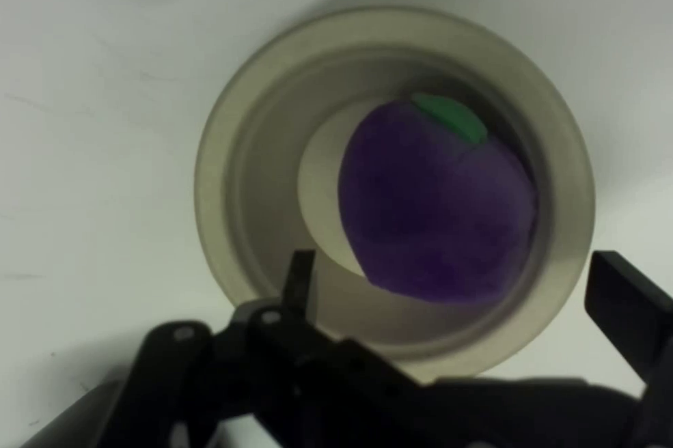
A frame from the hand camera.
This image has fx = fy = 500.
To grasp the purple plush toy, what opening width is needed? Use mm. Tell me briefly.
Just about 74 mm.
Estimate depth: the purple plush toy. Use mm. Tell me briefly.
Close to 170 mm.
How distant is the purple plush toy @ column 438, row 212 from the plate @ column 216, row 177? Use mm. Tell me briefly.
99 mm
